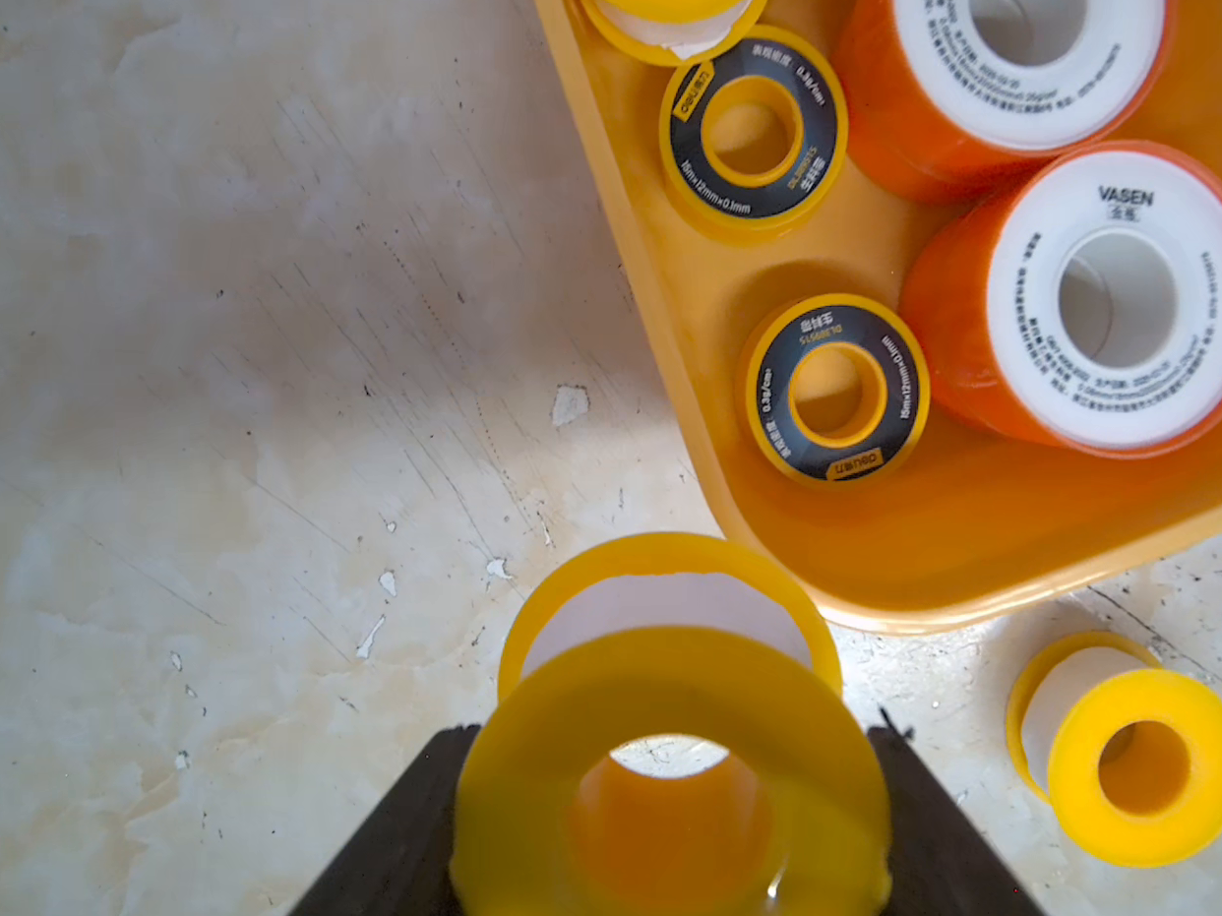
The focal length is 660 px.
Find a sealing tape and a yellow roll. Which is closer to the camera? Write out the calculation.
Sealing tape: pixel (1126, 746), depth ≈ 20.0 cm
Yellow roll: pixel (699, 885), depth ≈ 8.6 cm
Comparison: 8.6 < 20.0
Closer: yellow roll
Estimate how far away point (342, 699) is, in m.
0.214
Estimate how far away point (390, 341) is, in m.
0.209
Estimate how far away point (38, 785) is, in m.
0.216
